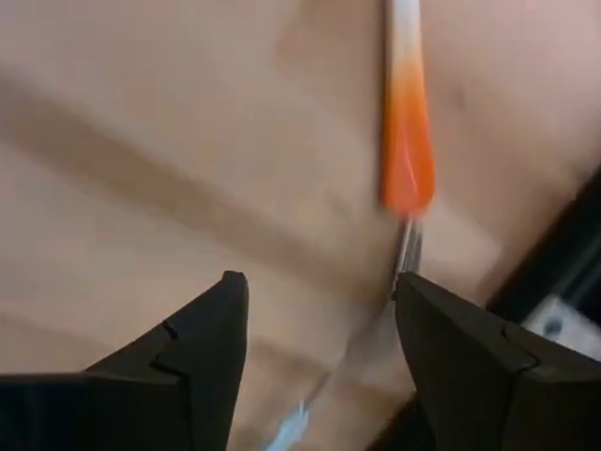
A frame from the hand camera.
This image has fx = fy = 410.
Which is nearer in depth, point <597, 149> or the orange-handled utensil?

the orange-handled utensil

